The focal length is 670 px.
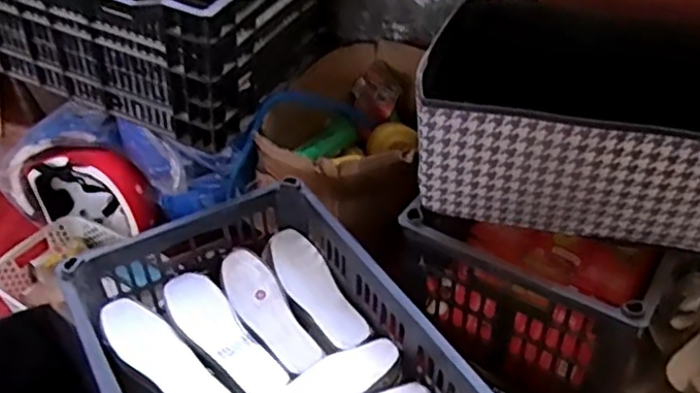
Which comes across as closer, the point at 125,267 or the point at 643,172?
the point at 643,172

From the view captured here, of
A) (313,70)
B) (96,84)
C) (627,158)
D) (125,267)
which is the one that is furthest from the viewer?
(313,70)

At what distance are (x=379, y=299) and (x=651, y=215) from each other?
0.350m

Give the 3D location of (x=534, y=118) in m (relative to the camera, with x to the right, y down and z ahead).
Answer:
(0.217, -0.092, 0.784)

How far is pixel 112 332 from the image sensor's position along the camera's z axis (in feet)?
2.876

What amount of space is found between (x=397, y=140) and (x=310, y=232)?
25.5 centimetres

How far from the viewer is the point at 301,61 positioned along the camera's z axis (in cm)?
119.8

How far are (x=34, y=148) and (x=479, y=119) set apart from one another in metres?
0.774

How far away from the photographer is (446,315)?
1.003 meters

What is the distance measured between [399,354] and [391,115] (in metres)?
0.545

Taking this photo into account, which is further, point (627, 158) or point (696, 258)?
point (696, 258)

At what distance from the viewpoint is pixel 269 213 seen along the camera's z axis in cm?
97.9

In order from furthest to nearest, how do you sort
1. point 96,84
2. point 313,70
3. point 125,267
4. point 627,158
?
point 313,70 > point 96,84 > point 125,267 > point 627,158

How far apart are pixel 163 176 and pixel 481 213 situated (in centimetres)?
55.0

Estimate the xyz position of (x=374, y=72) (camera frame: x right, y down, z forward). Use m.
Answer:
(0.047, -0.232, 1.266)

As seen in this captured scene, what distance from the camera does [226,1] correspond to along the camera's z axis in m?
0.906

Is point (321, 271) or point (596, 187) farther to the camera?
point (321, 271)

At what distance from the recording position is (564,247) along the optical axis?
1.121m

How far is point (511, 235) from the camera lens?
113.2cm

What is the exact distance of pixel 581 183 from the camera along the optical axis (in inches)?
31.77

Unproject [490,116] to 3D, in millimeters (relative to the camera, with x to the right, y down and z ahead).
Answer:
(167, -96, 796)

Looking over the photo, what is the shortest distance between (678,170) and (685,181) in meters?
0.018

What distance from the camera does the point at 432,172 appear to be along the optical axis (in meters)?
0.868
